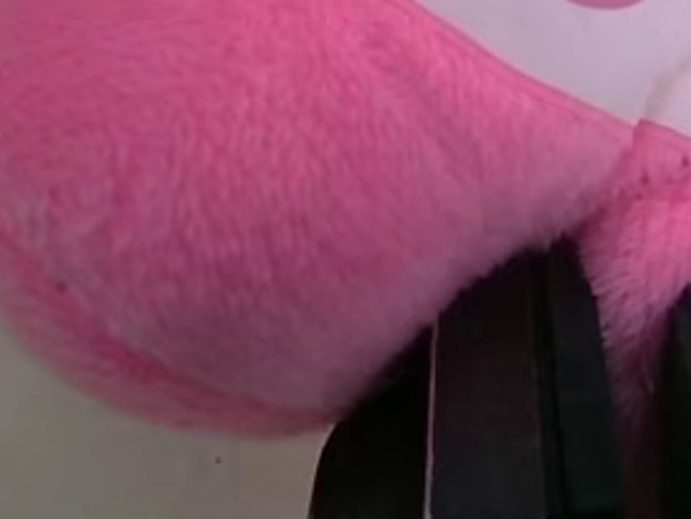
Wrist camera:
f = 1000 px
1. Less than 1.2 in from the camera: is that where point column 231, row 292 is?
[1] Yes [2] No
2
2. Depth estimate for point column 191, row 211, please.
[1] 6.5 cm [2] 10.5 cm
1
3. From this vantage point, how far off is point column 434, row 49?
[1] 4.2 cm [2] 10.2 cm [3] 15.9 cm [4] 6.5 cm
4
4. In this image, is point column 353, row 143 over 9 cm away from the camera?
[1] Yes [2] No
2
